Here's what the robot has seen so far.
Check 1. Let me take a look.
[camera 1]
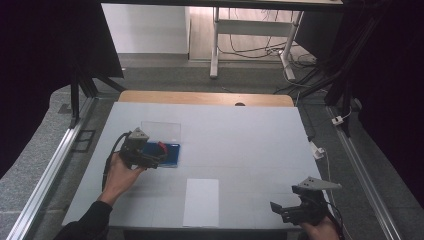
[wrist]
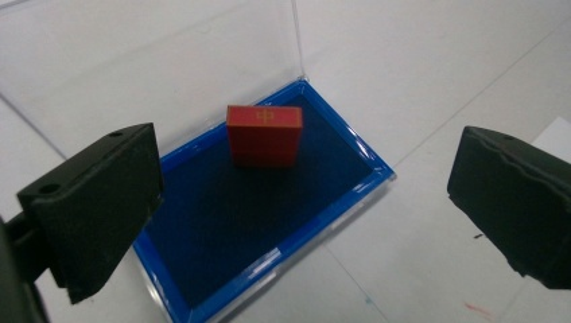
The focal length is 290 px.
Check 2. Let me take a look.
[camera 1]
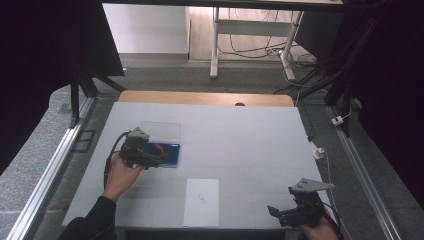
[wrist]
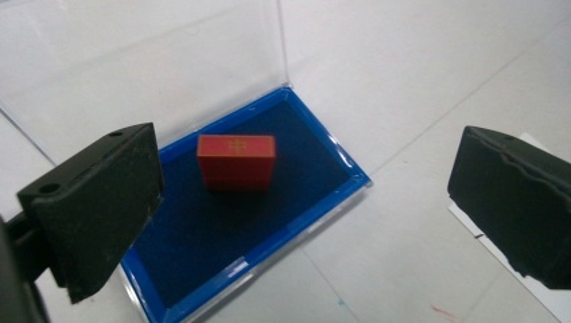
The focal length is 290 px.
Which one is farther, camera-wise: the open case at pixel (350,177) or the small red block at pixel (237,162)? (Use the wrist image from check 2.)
open case

